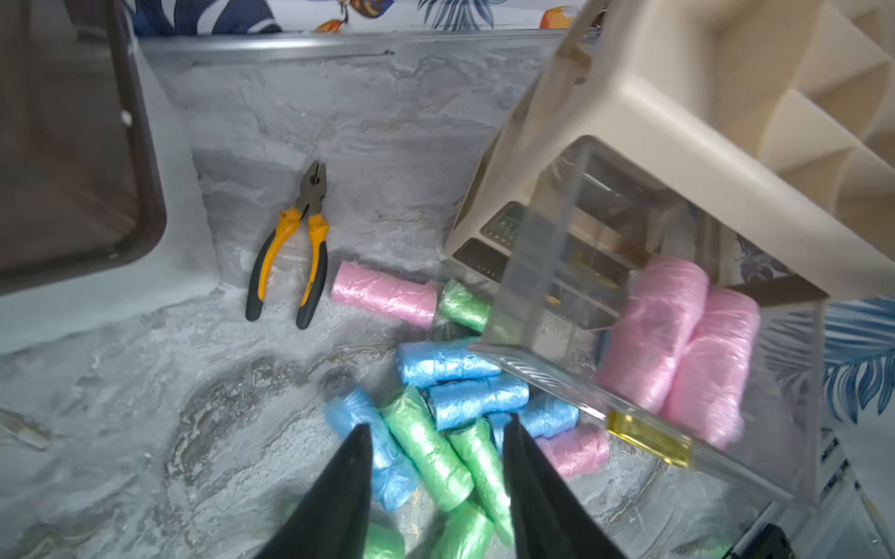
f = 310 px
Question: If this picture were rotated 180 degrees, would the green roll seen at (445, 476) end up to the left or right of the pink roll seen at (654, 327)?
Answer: Right.

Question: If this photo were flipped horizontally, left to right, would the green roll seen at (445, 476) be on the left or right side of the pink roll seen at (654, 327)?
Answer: Right.

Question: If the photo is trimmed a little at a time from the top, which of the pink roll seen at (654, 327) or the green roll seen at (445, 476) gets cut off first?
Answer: The pink roll.

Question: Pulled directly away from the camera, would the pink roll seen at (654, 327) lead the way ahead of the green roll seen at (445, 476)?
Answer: No.

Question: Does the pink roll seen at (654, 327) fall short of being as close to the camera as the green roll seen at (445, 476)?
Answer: No.

